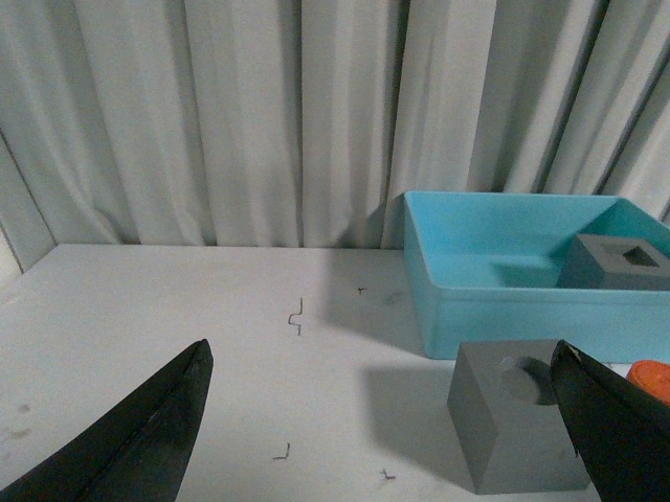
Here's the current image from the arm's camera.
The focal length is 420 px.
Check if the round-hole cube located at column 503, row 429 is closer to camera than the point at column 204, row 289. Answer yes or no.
Yes.

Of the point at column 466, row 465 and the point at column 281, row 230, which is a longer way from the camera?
The point at column 281, row 230.

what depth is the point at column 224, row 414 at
39.6 cm.

